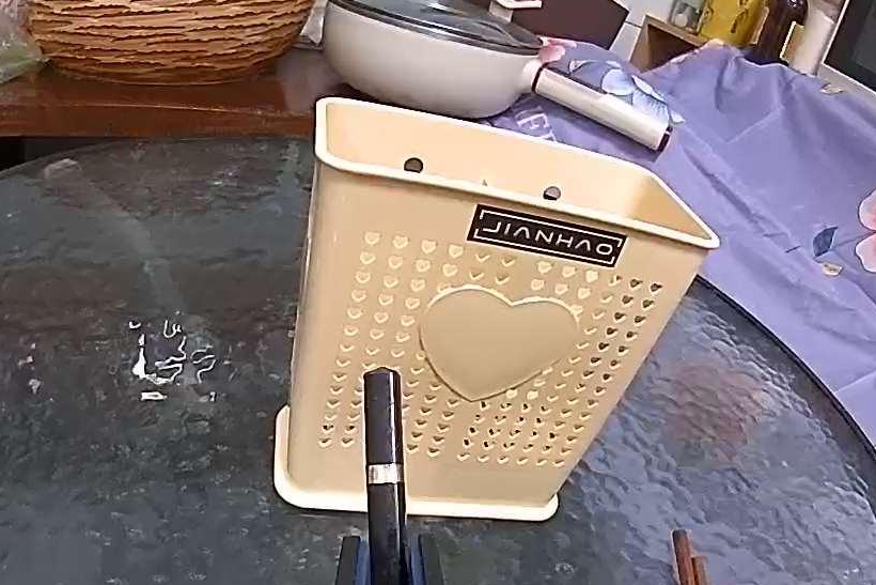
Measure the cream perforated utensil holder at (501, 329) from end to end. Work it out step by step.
Actual size ~ 16.6 cm
Edges: (473, 515), (523, 137)
Apparent size = sqrt((523 - 473)**2 + (515 - 137)**2) = 381 px
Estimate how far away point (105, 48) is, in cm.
60.7
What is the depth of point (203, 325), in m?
0.362
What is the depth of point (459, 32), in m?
0.672
